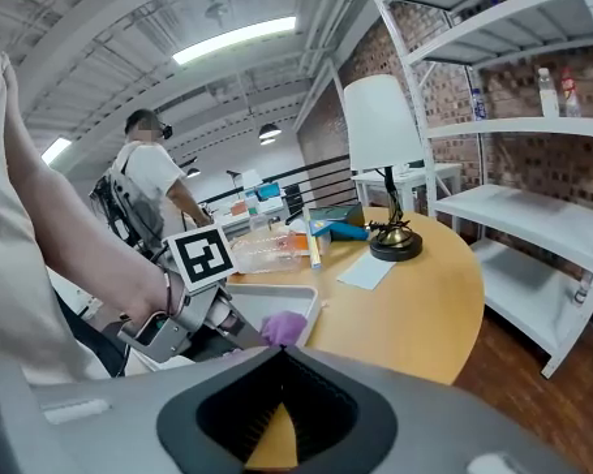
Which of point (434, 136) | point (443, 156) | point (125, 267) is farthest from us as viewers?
point (443, 156)

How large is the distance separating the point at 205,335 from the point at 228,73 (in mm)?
3134

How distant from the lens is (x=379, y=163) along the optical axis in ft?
1.12

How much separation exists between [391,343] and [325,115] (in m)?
4.05

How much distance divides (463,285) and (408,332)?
141 mm

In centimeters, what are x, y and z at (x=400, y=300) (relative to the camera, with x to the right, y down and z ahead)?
(17.5, 10.3, 29.7)

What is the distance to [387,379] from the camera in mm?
64

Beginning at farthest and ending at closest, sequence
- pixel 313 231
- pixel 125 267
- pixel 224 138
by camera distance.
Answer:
pixel 224 138 > pixel 313 231 > pixel 125 267

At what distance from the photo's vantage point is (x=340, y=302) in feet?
1.11

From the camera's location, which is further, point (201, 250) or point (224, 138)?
point (224, 138)

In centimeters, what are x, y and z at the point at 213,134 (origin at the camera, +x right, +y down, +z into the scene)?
(-200.0, -252.1, 430.1)

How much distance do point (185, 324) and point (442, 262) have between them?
446mm

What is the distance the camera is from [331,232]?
0.57 m

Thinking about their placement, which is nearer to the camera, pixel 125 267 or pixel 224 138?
pixel 125 267

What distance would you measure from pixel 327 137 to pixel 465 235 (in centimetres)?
314.6

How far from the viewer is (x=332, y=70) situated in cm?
243.4

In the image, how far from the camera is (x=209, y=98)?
2.84 m

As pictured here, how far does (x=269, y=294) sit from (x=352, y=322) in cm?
18.7

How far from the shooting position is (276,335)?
0.802ft

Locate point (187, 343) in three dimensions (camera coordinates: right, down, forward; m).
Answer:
(-0.125, 0.120, 0.187)

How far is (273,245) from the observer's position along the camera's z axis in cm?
49.0

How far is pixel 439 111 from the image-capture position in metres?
1.28

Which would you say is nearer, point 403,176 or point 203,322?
point 203,322
